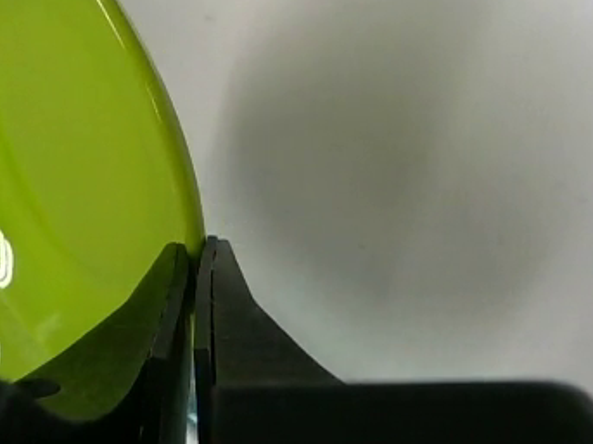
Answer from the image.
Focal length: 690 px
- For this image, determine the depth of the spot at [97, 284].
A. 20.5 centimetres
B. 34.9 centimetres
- A.
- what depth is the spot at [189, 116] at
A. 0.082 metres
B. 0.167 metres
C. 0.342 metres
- C.
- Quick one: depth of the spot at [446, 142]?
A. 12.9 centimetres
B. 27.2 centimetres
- B.
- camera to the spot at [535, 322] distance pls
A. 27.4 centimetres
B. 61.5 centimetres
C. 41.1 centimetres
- A.
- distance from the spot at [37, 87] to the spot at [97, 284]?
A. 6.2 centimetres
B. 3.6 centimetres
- A.
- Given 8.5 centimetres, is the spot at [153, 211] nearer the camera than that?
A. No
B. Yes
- A.
